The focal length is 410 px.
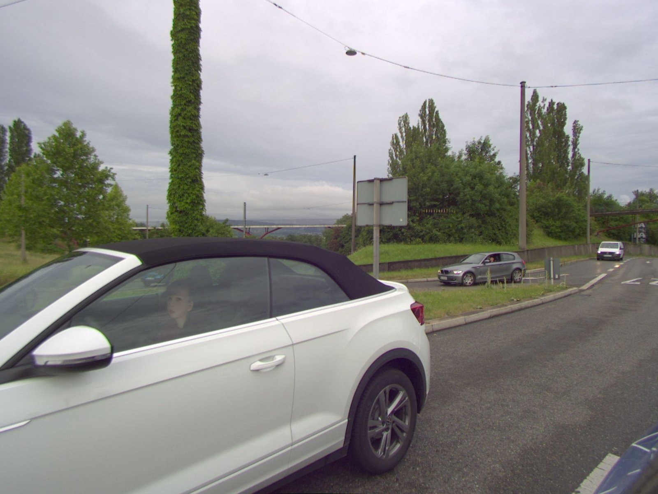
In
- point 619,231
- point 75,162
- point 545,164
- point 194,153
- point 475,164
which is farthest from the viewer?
point 619,231

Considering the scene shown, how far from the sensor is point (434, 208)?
110ft

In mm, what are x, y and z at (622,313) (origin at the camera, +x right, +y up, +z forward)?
(6510, -1422, 9261)

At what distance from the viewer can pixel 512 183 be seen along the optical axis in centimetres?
3449

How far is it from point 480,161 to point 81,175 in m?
31.3

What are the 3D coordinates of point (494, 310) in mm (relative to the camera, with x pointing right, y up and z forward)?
(3595, -1329, 9002)

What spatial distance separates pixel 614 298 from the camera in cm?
1229

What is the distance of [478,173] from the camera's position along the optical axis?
106 feet

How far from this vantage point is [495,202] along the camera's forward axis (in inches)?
1267

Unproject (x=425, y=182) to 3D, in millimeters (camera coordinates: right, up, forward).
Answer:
(8704, 5602, 37051)

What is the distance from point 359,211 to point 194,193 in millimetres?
5627

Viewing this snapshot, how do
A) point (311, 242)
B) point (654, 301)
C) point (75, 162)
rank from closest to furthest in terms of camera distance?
point (311, 242), point (654, 301), point (75, 162)

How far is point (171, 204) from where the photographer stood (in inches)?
540

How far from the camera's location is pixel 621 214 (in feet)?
247

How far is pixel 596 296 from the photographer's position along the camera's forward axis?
41.6 ft

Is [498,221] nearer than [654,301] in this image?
No

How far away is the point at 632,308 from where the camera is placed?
33.3ft

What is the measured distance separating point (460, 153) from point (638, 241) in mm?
52022

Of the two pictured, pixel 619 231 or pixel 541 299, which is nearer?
pixel 541 299

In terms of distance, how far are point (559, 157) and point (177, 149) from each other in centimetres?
8101

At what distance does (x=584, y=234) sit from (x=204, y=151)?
59.0 m

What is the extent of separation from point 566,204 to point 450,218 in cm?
2133

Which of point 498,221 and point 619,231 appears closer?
point 498,221
